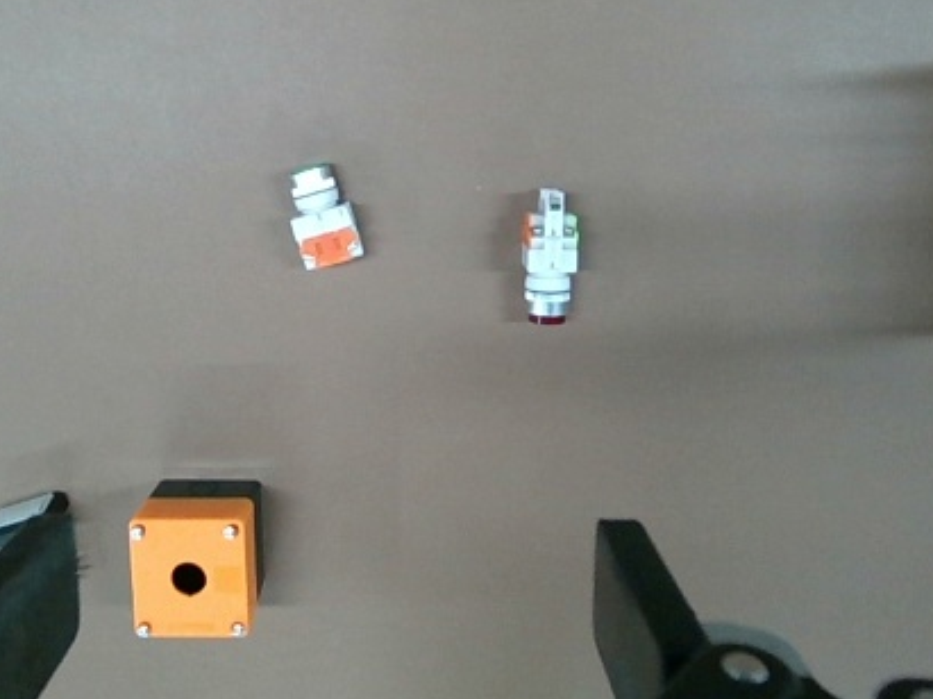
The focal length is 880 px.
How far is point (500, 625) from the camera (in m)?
0.604
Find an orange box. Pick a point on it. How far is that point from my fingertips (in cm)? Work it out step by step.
Where the fingertips would meet: pixel (335, 569), depth ≈ 16.4 cm
Orange box: pixel (198, 527), depth ≈ 53.5 cm
Forward = object depth - fingertip depth = 53.5 - 16.4 = 37.1 cm
Right of the fingertips ≈ -10.7 cm
Down from the fingertips ≈ 11.5 cm
Straight-line distance = √(forward² + right² + down²) = √(37.1² + (-10.7)² + 11.5²) = 40.3 cm
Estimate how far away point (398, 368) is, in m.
0.584
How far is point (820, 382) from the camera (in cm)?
57.9
